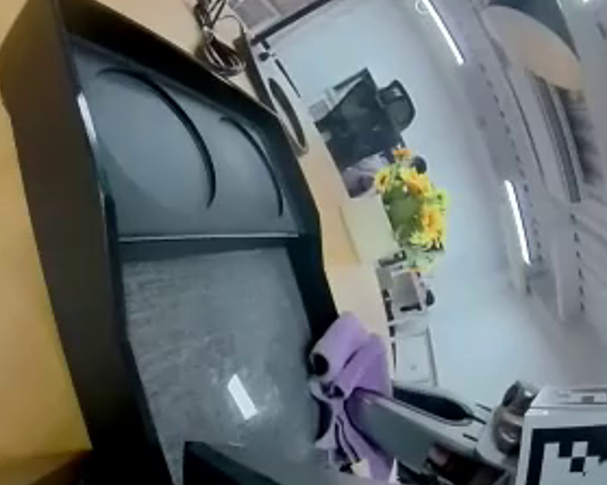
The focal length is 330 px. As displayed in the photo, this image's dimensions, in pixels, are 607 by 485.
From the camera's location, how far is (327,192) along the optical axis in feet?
2.019

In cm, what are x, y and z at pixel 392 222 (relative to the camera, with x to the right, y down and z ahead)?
(15.8, -3.5, 62.9)

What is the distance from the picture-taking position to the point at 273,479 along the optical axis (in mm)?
78

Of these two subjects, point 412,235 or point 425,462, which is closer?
point 425,462

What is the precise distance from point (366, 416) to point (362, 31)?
207.63 inches

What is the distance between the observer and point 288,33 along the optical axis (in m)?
4.709

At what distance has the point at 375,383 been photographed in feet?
0.858

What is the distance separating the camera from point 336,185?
739mm

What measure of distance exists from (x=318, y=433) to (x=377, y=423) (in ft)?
0.150

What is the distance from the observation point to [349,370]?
25.4 centimetres

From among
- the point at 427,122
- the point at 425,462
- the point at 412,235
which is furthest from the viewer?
the point at 427,122

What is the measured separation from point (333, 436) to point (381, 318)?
49.4 cm

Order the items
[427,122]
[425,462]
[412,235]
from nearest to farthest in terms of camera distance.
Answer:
1. [425,462]
2. [412,235]
3. [427,122]

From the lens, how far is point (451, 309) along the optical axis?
5.269 metres

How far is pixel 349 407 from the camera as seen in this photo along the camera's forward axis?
0.251 metres

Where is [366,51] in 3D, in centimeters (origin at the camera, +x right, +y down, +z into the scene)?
(100.5, -255.3, 454.2)

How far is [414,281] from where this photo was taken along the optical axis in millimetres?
5558

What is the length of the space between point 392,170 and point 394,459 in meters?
0.544

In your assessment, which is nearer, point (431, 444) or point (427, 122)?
point (431, 444)

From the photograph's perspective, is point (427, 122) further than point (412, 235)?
Yes

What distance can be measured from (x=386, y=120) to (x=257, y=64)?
67.65 inches

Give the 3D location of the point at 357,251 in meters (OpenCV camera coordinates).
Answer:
(0.100, 0.015, 0.648)

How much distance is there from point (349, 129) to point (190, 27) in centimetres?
187.1
